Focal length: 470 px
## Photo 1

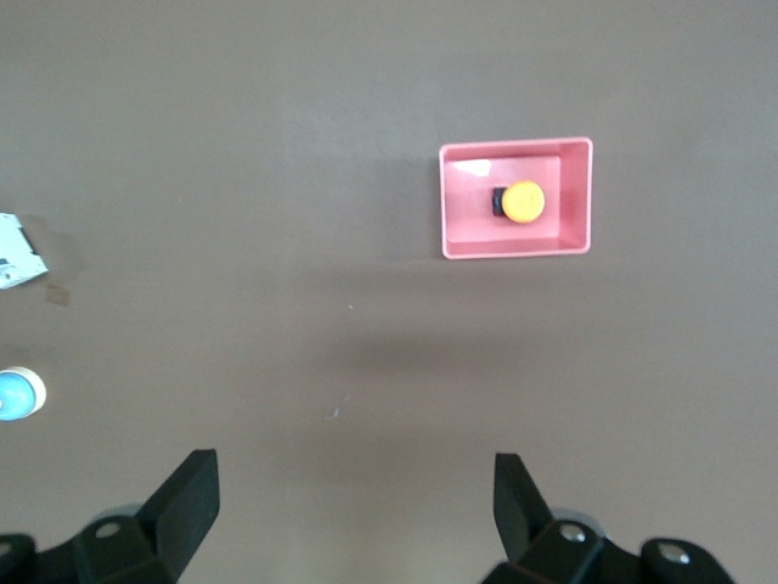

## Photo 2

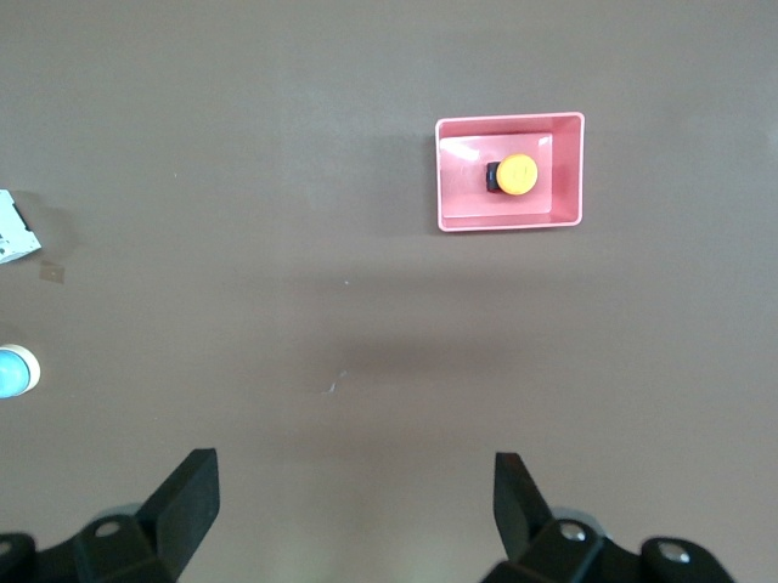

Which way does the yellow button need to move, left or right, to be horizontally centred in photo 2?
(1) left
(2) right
1
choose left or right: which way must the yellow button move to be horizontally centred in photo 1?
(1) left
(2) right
1
